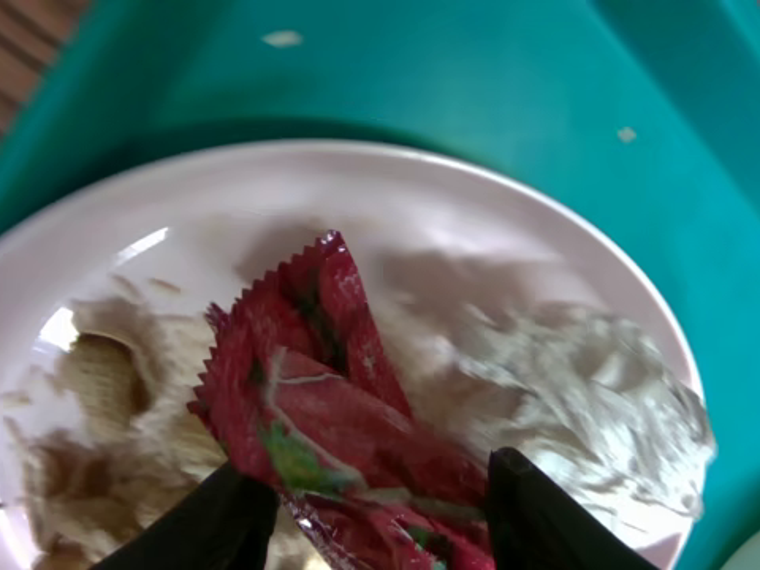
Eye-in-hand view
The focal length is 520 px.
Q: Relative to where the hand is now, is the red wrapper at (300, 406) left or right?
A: Left.
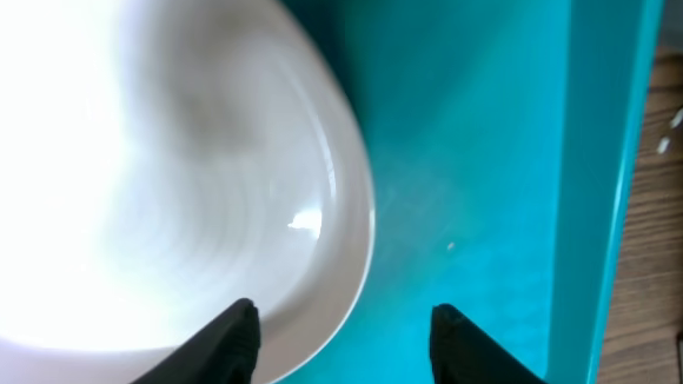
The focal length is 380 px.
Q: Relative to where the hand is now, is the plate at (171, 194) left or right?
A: Left.
